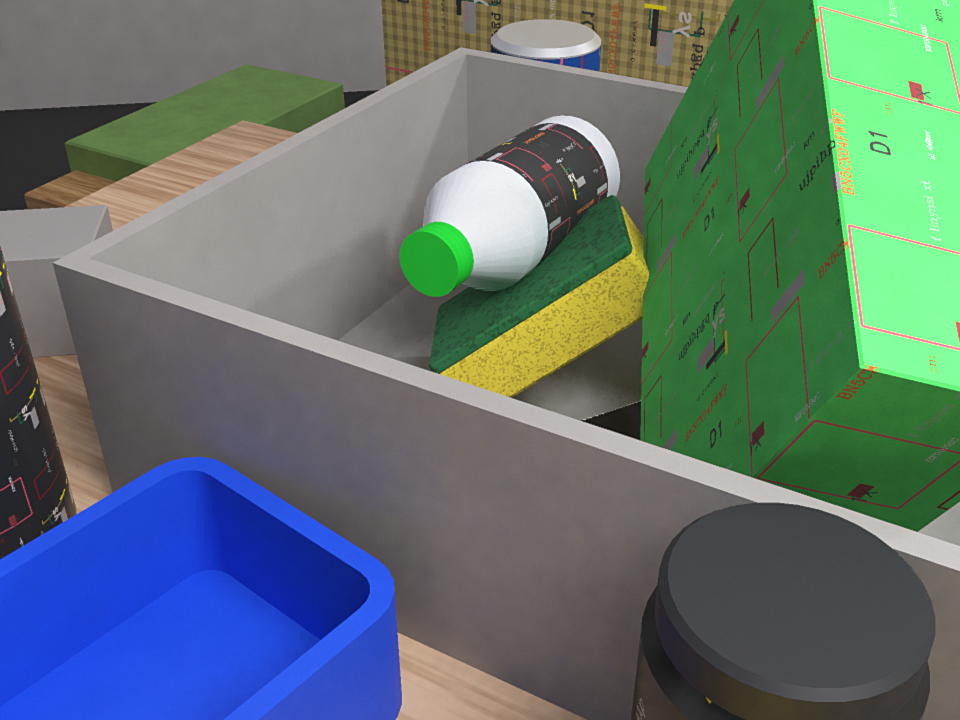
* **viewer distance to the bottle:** 467 mm.
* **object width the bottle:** 56 mm.
